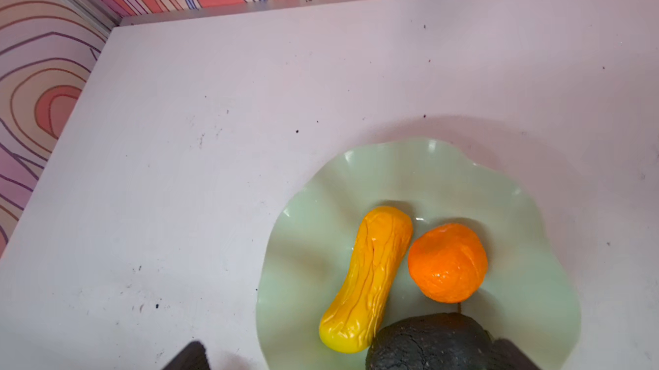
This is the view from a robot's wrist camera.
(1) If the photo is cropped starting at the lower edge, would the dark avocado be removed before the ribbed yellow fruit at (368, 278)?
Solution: yes
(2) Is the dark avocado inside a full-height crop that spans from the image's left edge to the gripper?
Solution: no
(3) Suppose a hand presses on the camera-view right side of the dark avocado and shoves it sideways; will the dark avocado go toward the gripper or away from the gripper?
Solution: toward the gripper
